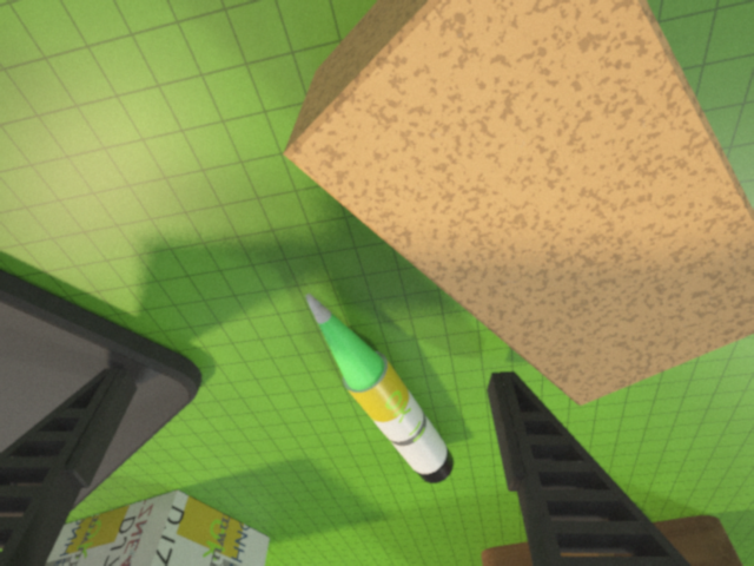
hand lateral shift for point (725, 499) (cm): 16.6 right
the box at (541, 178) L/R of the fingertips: right
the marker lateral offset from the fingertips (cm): 2.1 right
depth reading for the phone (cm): 12.4
